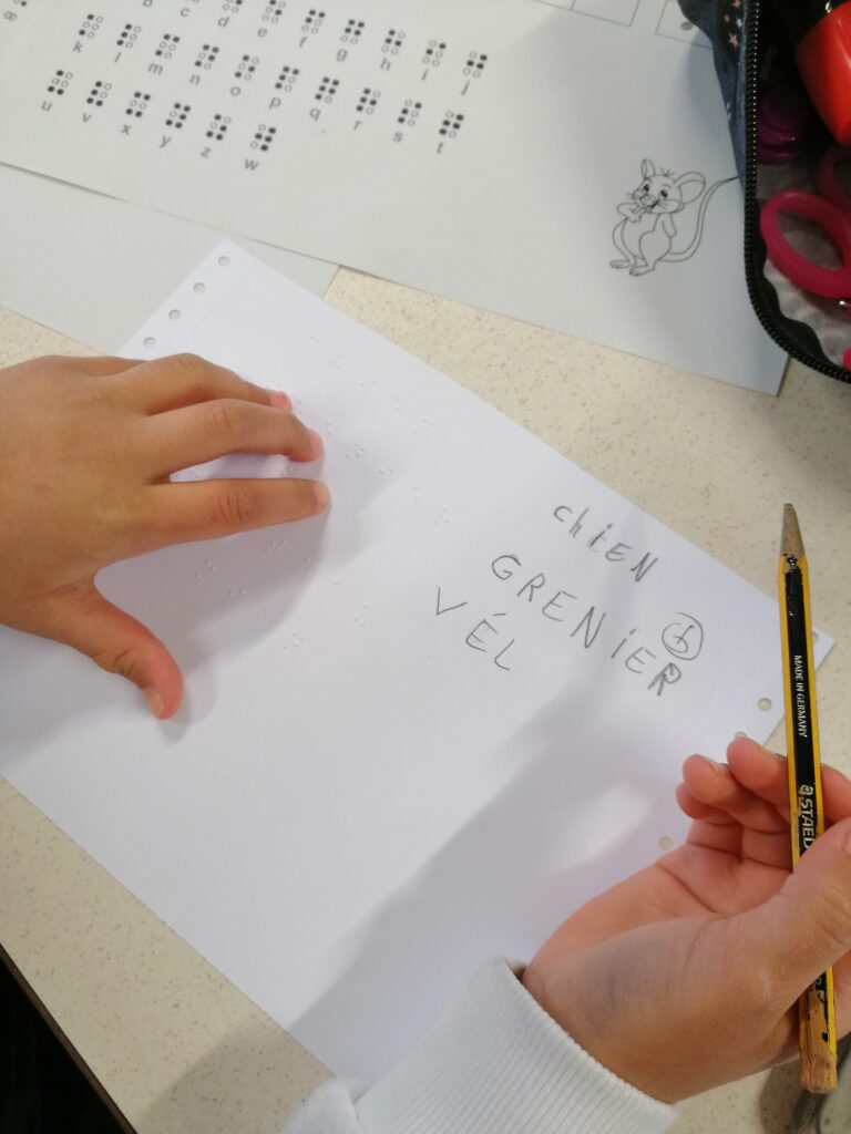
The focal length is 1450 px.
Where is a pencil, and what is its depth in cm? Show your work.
Pixel: (805, 785)
Endpoints: (791, 508), (822, 1093)
Size in the image = sqrt((822 - 791)**2 + (1093 - 508)**2) = 586 px
Physical size ~ 16.5 cm
Depth = focal length * physical size / size in the image = 1450 * 16.5 / 586 = 40.8 cm
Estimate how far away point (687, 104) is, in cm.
51.2
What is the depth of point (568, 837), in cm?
44.5
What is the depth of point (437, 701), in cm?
45.8
